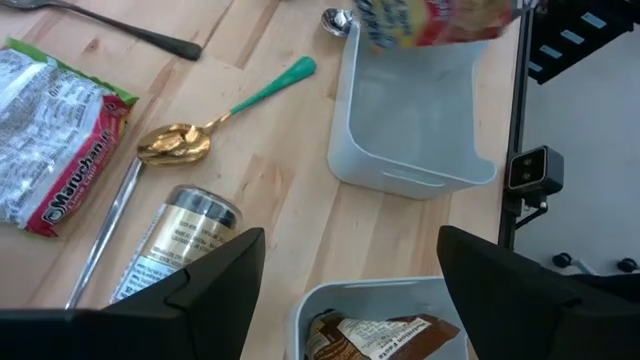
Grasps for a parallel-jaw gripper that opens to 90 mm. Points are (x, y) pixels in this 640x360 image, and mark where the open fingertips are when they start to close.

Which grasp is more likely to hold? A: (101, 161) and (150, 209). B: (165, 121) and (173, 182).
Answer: B

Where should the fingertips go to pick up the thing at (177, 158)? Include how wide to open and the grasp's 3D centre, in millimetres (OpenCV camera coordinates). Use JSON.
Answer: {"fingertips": [[173, 118], [182, 183]], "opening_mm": 61, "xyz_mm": [-125, -28, 277]}

